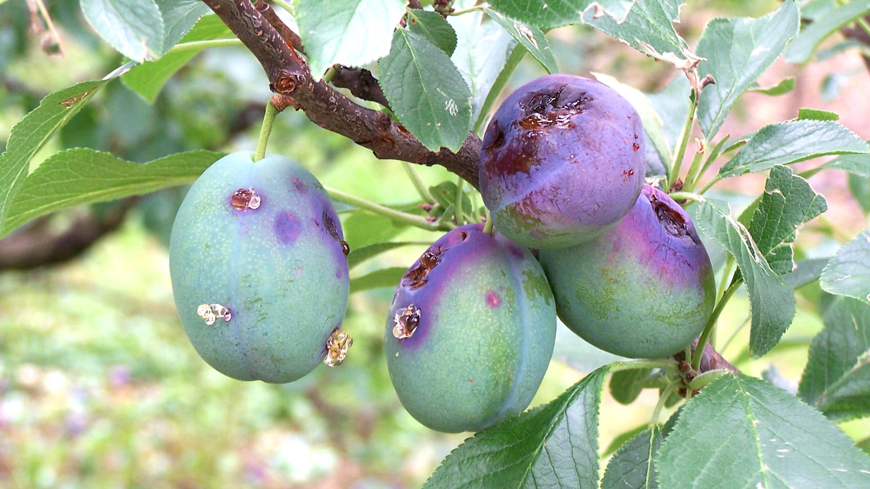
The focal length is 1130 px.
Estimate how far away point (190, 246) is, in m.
0.215
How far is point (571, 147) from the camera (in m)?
0.209
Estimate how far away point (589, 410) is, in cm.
23.6
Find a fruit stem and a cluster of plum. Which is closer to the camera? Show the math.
Fruit stem: pixel (385, 211), depth ≈ 26.4 cm
Cluster of plum: pixel (461, 275), depth ≈ 22.7 cm
Comparison: 22.7 < 26.4
Closer: cluster of plum
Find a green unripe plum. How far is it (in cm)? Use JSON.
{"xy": [260, 269], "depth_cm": 21.1}
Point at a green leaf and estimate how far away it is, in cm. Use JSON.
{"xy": [754, 277], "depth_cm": 22.0}
